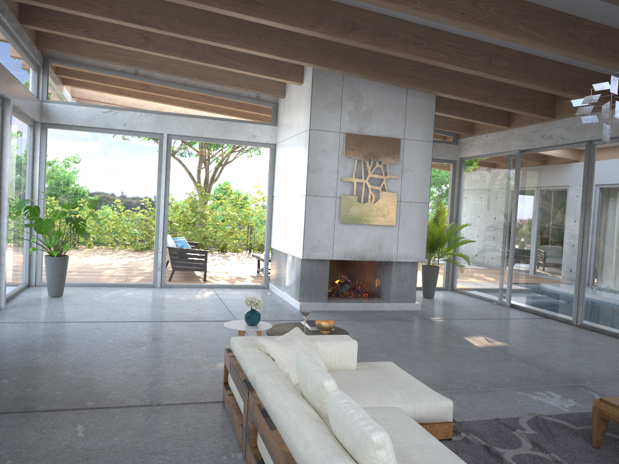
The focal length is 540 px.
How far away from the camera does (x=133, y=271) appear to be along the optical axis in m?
9.31

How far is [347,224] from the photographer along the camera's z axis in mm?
8120

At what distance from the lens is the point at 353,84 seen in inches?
316

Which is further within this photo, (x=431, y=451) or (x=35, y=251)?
(x=35, y=251)

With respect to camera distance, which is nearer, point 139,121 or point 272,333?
point 272,333

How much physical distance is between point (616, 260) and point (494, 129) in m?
3.44

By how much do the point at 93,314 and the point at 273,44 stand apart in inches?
166

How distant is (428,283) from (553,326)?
2.44 meters

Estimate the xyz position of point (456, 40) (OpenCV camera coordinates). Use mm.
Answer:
(1780, -2321, 6484)

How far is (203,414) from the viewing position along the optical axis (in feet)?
12.5

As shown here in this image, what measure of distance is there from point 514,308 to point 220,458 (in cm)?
728

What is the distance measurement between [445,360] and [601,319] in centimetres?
335

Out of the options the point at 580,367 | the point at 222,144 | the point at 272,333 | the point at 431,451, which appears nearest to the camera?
the point at 431,451

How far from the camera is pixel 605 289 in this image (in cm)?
753

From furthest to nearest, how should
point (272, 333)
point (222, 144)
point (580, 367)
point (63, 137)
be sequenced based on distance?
point (222, 144), point (63, 137), point (580, 367), point (272, 333)

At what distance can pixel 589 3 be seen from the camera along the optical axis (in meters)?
5.27

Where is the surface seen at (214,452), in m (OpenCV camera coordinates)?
(-0.58, 1.33, 3.25)

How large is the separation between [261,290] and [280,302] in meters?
1.14

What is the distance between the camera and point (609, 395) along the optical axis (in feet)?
15.6

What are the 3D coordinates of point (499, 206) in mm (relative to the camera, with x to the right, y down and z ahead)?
(3449, -455, 9725)

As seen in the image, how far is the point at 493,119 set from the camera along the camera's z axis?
9.31 metres

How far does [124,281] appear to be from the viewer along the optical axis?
9271 millimetres

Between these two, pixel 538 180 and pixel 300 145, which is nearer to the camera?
pixel 300 145
